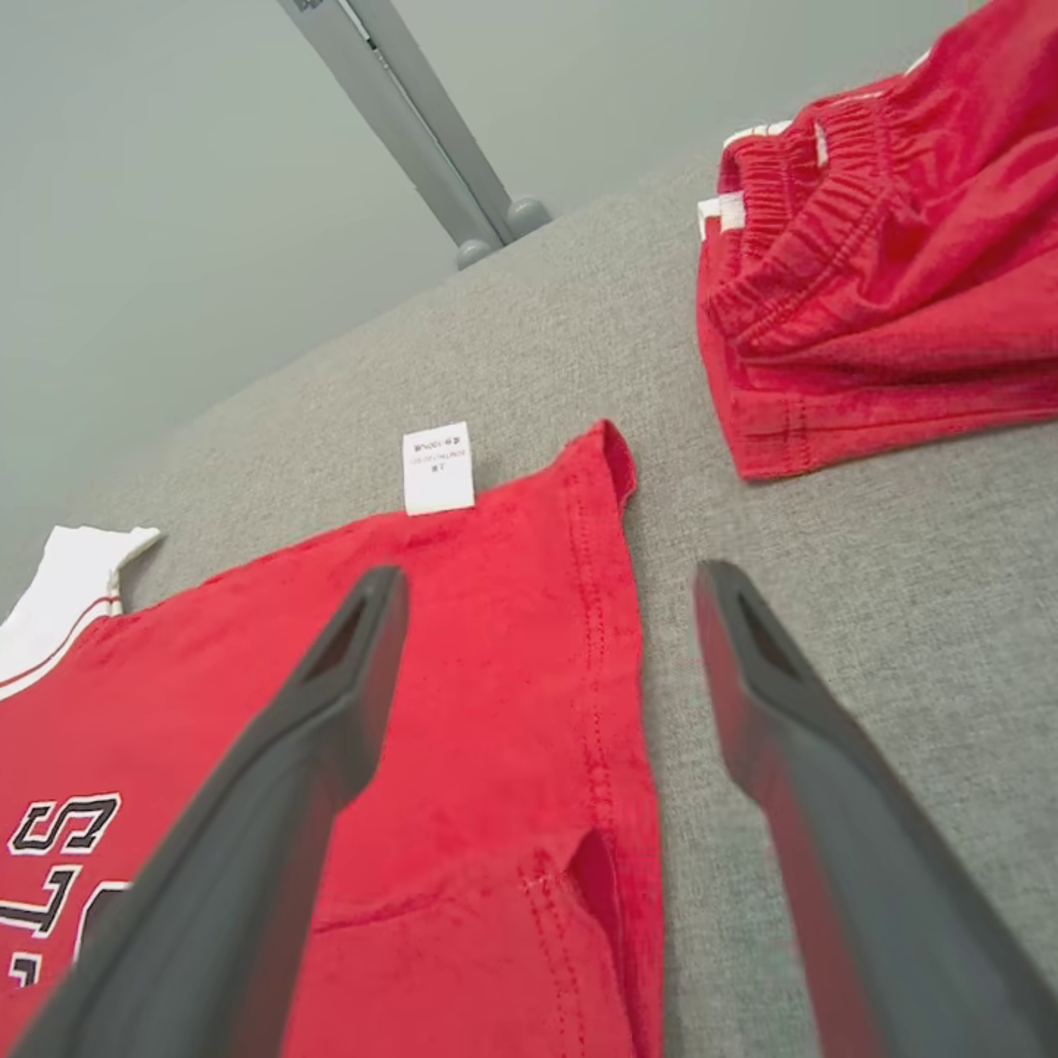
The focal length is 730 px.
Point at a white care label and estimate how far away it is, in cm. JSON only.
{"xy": [435, 450], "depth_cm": 25.7}
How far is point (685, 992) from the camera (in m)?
0.154
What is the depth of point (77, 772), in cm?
29.7
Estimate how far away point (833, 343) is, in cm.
18.4
